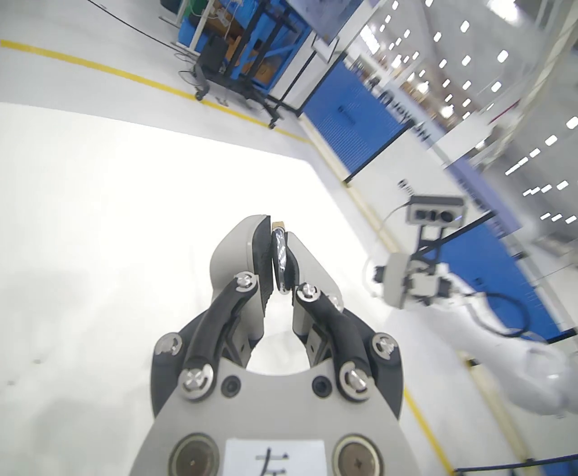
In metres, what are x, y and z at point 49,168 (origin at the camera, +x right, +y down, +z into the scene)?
(-0.289, -0.087, 0.249)

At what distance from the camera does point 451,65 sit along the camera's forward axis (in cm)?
406.6

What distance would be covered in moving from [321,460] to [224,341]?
0.04 m

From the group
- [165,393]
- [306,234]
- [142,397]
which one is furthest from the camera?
[306,234]

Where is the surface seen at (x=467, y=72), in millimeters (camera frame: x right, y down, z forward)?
(3755, -3340, 3947)

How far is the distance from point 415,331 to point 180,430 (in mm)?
2846

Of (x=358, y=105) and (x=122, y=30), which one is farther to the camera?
(x=358, y=105)

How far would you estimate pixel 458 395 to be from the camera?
7.025ft

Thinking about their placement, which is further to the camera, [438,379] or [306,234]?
[438,379]

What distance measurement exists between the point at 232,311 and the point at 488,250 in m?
3.32

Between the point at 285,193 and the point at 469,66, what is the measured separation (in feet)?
19.77

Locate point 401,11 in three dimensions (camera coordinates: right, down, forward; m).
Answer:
(2.628, -4.958, 4.233)

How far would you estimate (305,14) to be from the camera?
186.4 cm

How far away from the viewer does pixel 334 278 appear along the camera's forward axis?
53.5 cm

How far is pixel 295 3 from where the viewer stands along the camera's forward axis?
5.698 feet

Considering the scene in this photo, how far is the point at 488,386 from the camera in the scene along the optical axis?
2.62m

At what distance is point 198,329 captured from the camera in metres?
0.07

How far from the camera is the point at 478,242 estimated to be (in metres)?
2.40

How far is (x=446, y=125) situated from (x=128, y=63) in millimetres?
5609

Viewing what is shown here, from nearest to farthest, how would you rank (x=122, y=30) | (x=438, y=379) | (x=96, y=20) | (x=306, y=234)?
(x=306, y=234) < (x=96, y=20) < (x=122, y=30) < (x=438, y=379)

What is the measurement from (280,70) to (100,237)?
3.37m

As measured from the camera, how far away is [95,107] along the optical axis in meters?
1.18

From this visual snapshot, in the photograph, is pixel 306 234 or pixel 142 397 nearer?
pixel 142 397
